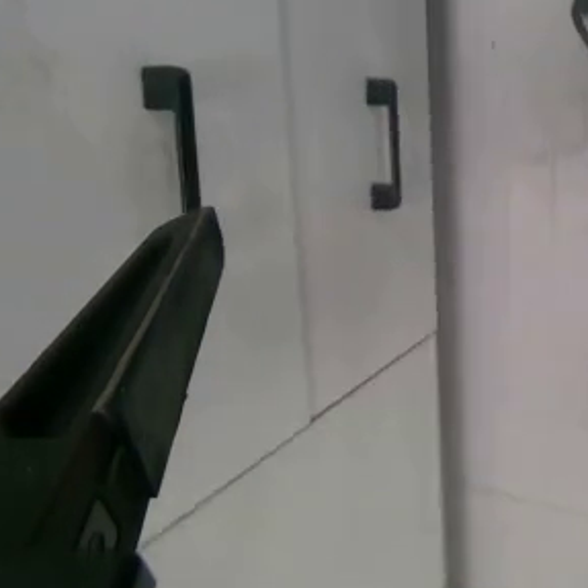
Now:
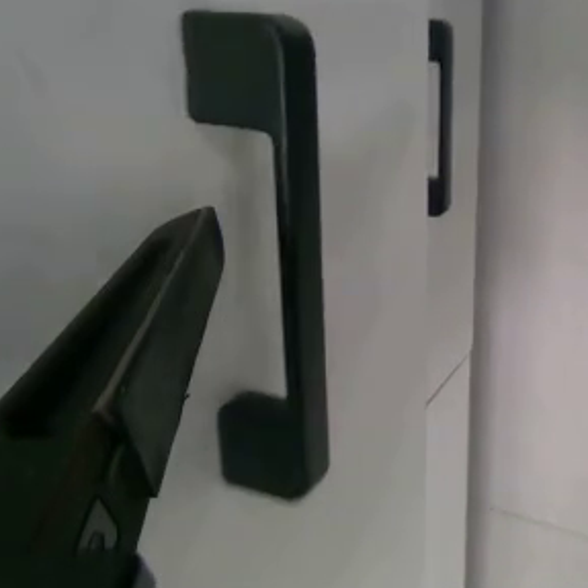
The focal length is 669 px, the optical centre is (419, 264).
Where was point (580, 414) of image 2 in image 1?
[536, 395]
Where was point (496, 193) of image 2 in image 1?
[461, 220]
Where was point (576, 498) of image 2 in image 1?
[539, 470]
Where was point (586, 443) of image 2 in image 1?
[543, 419]
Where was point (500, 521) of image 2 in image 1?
[480, 497]
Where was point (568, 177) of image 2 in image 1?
[513, 203]
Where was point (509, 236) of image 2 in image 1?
[472, 253]
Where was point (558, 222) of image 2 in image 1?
[508, 239]
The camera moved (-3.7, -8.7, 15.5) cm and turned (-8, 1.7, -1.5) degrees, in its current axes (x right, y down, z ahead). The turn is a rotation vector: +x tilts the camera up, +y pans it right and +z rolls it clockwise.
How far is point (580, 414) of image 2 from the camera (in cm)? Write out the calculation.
Match in image 1: (536, 395)
Lens distortion: small
With the camera's turn undone = (536, 395) rotated by (8, -1.7, 1.5) degrees = (512, 302)
Parallax in y = 302 − 414 = -112 px
Pixels from centre = 302 − 264 = 38 px
Depth = (focal length × move down − pixels from centre × move ahead) ÷ parallax = (669 × (-8.7) − 38 × 15.5) ÷ (-112) = (-5820.3 − 589) ÷ (-112) = -6409.3 ÷ (-112) = 57.2 cm
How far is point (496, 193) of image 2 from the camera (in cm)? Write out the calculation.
Match in image 1: (461, 220)
Lens distortion: small
With the camera's turn undone = (461, 220) rotated by (8, -1.7, 1.5) degrees = (444, 126)
Parallax in y = 126 − 193 = -67 px
Pixels from centre = 126 − 264 = -138 px
Depth = (focal length × move down − pixels from centre × move ahead) ÷ parallax = (669 × (-8.7) − (-138) × 15.5) ÷ (-67) = (-5820.3 − (-2139)) ÷ (-67) = -3681.3 ÷ (-67) = 54.9 cm
